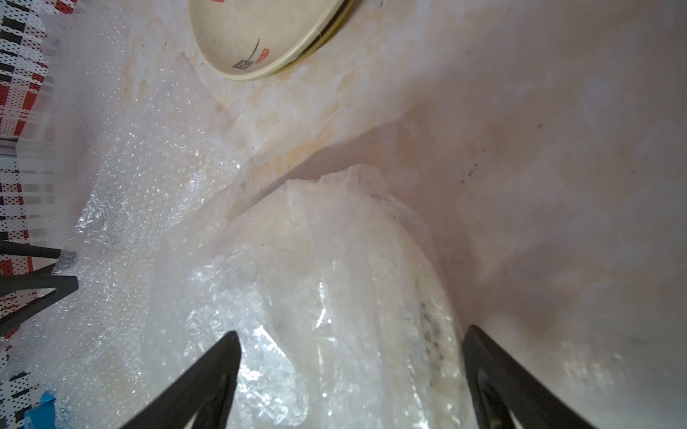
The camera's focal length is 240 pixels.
distance from camera to the point at (534, 359)? Answer: 4 in
Estimate the distance from the camera to the point at (146, 72). Answer: 10 in
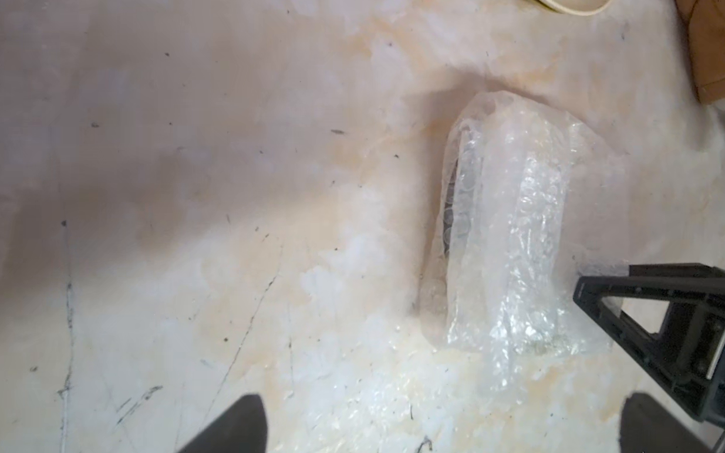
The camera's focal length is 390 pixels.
distance from camera to the point at (552, 277)? Answer: 8 in
Estimate the distance from the camera to the point at (577, 66). Answer: 11 in
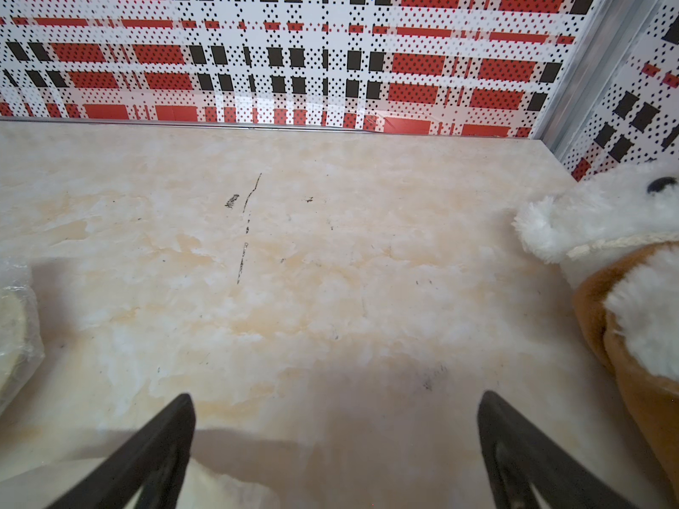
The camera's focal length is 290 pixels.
distance from camera to the point at (610, 127)? Answer: 14 in
Estimate the distance from the camera to the point at (627, 40). Answer: 13 in
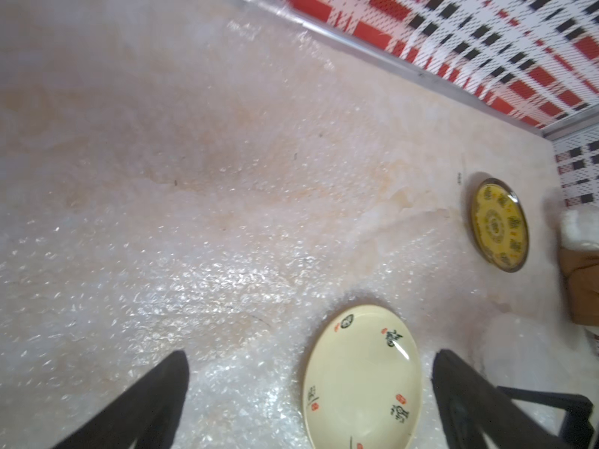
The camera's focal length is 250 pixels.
distance from camera to the point at (72, 153)? Answer: 8 in
Estimate the distance from the camera to the point at (343, 104). Answer: 13 in
